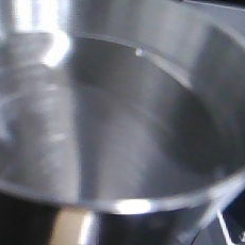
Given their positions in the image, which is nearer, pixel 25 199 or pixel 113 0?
pixel 25 199

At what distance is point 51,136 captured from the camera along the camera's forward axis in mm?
110

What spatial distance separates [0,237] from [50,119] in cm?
4.4

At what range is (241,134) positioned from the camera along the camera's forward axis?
96 mm

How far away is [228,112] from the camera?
0.100 metres

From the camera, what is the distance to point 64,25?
107mm

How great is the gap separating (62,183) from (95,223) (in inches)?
1.94

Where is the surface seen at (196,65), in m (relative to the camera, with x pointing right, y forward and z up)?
(0.014, 0.104, 0.011)

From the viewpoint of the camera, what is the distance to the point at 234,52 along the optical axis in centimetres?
9.7

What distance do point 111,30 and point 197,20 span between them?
0.058ft

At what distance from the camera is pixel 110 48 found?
0.109m

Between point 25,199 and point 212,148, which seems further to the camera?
point 212,148

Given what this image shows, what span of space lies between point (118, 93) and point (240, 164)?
31 millimetres

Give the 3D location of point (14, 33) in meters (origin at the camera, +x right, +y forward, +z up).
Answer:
(-0.022, 0.103, 0.018)

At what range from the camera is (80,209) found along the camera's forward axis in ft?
0.192

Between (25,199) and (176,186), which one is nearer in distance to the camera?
(25,199)

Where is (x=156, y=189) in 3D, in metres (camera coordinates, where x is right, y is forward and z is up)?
(0.007, 0.110, -0.014)

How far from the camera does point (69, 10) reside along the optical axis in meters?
0.105

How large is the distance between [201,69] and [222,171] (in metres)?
0.020

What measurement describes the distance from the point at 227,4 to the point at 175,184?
2.346 feet

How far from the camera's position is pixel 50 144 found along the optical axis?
110 millimetres
